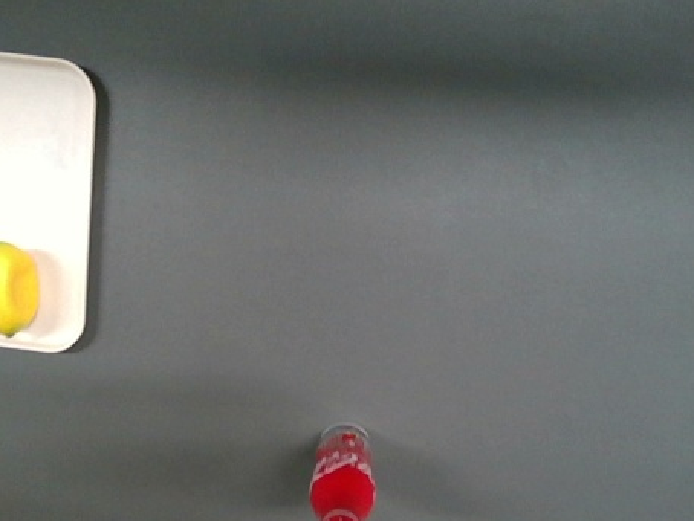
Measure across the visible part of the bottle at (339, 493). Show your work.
True size ≈ 5.0 cm
Endpoints: (309, 493), (375, 493)
Size in pixels = 375 − 309 = 66 px
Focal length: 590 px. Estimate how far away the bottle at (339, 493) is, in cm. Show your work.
Depth = focal length × true size ÷ size in pixels = 590 × 5.0 ÷ 66 = 44.7 cm
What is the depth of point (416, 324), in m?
0.549
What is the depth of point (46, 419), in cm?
58.3
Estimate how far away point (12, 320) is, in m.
0.533
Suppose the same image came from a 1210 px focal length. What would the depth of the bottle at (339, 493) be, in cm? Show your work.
Depth = focal length × true size ÷ size in pixels = 1210 × 5.0 ÷ 66 = 91.7 cm
